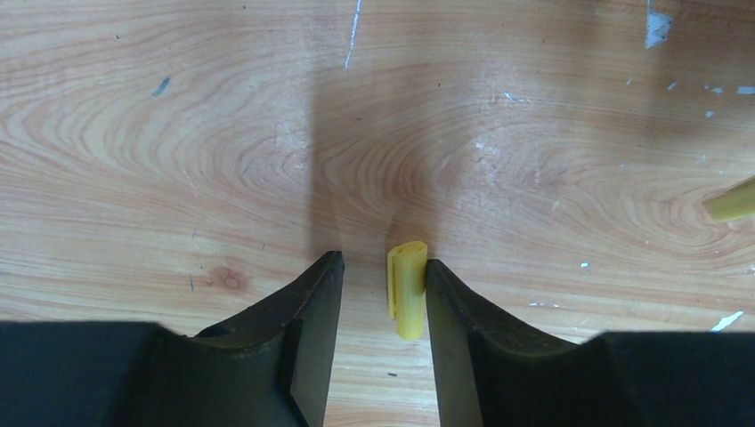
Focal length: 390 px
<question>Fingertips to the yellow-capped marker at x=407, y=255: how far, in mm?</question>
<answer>The gap from the gripper tips to the yellow-capped marker at x=407, y=255 is around 12 mm.</answer>
